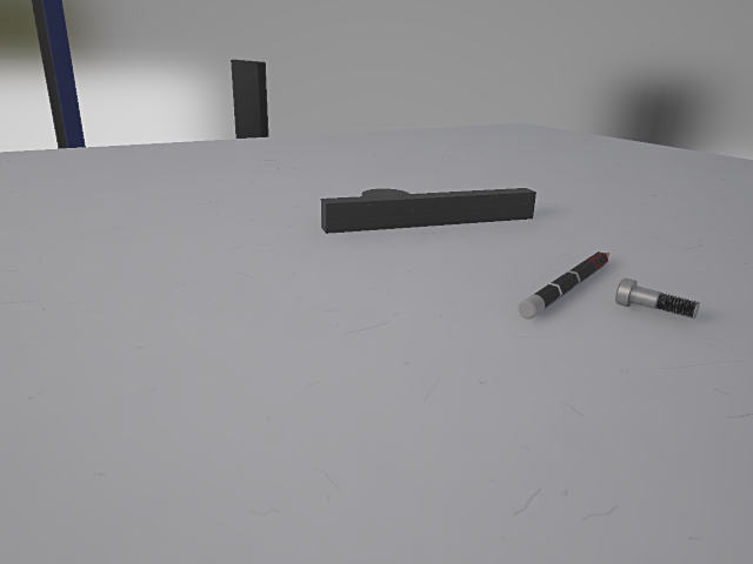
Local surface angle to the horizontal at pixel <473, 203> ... 90 deg
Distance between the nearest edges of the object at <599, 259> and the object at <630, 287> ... 25 millimeters
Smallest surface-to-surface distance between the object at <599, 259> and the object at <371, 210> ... 104 millimeters
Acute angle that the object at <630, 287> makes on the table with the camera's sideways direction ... 39 deg
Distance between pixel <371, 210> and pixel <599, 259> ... 169 millimeters
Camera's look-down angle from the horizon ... 22 deg
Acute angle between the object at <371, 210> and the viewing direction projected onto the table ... 72 deg
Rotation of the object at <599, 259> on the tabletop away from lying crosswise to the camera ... 51 deg
